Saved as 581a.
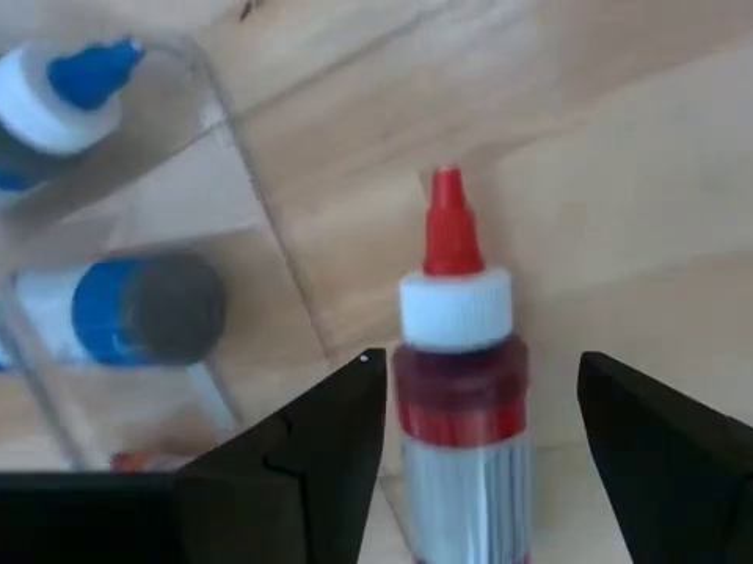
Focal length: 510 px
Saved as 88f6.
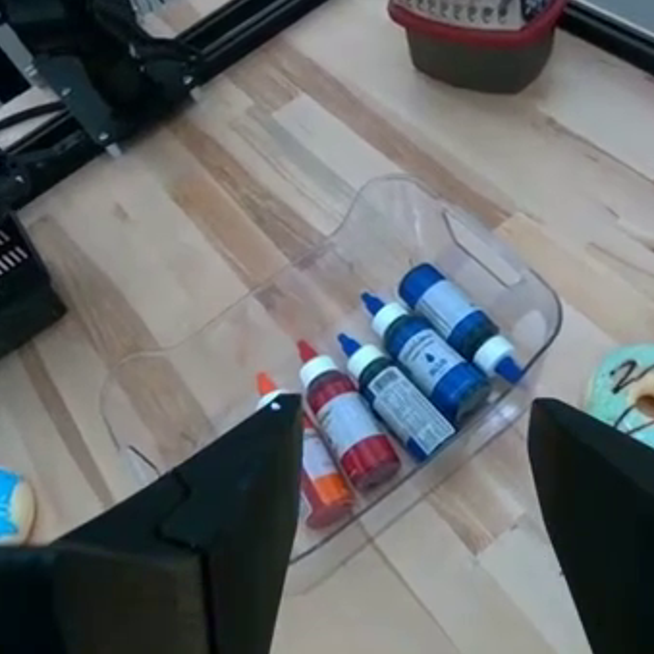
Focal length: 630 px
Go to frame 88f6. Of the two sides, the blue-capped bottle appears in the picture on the right.
